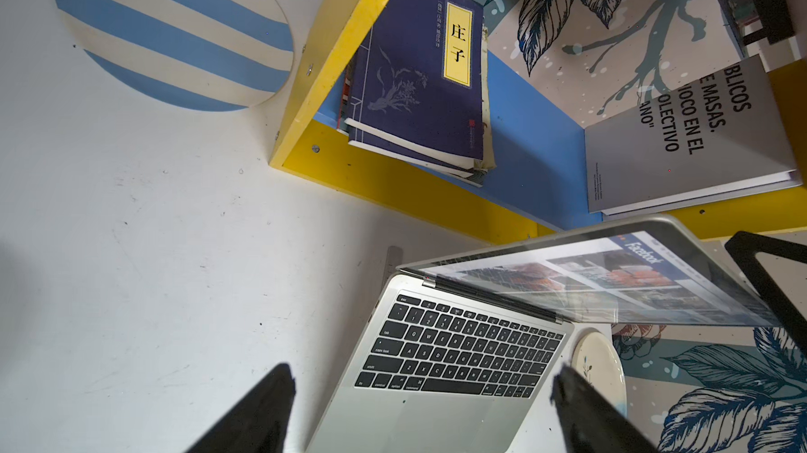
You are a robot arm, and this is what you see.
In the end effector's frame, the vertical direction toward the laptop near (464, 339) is down.
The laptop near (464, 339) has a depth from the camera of 34.1 centimeters.
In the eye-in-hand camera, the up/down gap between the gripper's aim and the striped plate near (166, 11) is 11.6 centimeters up.
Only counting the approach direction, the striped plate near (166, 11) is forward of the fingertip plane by 31.5 centimeters.
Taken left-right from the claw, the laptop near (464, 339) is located 4.2 centimeters to the right.
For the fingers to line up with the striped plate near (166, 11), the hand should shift 27.8 centimeters to the left.
